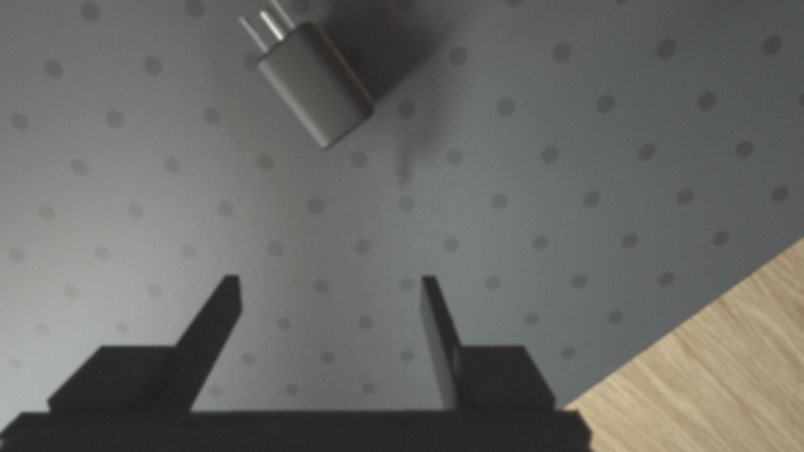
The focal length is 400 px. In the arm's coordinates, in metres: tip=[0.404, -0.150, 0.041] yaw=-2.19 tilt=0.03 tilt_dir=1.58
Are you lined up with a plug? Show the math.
Plug: pixel (310, 79)
Spot straight below the gripper: (345, 222)
Error right in the picture ≈ -0.008 m
Error up in the picture ≈ 0.066 m
Picture right, in the arm's axes = (cos(yaw), sin(yaw)) = (cos(-2.19), sin(-2.19)) = (-0.580, -0.814)
Picture up, in the arm's axes = (-sin(yaw), cos(yaw)) = (0.814, -0.580)
Move = error right × picture right + error up × picture up = -0.008 × (-0.580, -0.814) + 0.066 × (0.814, -0.580) = (0.058, -0.032) m
Target = tip + move = (0.404, -0.150) + (0.058, -0.032) = (0.462, -0.182) m
Distance to move = √(0.058² + (-0.032)²) = 0.066 m
Lined up (within 0.02 m)? 0.066 ≥ 0.02, so no
